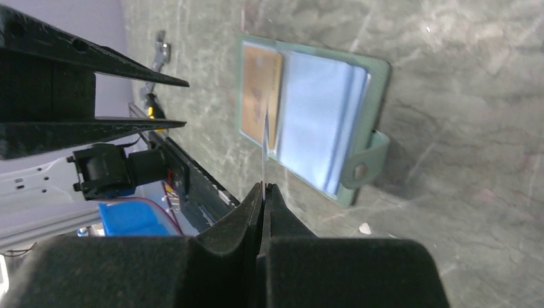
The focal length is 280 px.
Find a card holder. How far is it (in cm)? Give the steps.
Location: (329, 147)
Edge pixels: (298, 176), (321, 49)
Size in pixels = √((321 - 298)² + (176 - 49)²) = 129 px
Actual size ≈ 9.9 cm
Depth = focal length · actual size / size in pixels = 280 · 9.9 / 129 = 21.5 cm
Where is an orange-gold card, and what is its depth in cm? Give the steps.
Location: (263, 60)
Edge pixels: (260, 142), (263, 48)
Size in pixels = √((263 - 260)² + (142 - 48)²) = 94 px
Actual size ≈ 8.8 cm
Depth = focal length · actual size / size in pixels = 280 · 8.8 / 94 = 26.2 cm
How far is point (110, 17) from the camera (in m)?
0.63
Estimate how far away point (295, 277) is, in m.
0.03
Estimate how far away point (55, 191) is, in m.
0.41
